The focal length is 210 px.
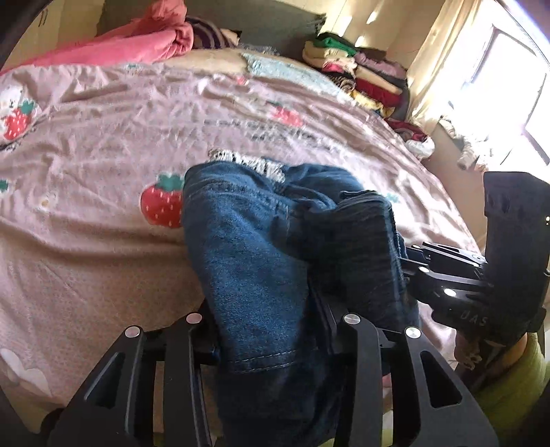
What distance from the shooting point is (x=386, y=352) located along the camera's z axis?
62 mm

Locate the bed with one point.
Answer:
[86,213]

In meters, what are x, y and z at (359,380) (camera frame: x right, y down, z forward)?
(0.025, 0.045, 0.046)

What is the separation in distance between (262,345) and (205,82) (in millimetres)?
463

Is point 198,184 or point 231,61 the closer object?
point 198,184

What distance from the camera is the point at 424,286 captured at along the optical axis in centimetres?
9.6

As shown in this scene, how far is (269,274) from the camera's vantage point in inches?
3.79

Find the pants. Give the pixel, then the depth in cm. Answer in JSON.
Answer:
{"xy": [254, 261], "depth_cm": 9.7}

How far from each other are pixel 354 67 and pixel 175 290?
6.354ft

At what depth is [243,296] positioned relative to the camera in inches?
3.30

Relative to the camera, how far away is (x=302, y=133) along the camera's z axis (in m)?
0.33

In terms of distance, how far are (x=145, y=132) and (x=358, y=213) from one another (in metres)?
0.26

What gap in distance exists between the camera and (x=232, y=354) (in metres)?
0.07

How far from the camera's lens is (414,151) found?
1223 millimetres

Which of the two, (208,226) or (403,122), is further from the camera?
(403,122)

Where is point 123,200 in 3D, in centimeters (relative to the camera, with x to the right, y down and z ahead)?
(-13.5, -2.3, 15.5)

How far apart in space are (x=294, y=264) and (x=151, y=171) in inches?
6.83

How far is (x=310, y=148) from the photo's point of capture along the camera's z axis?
0.31 m
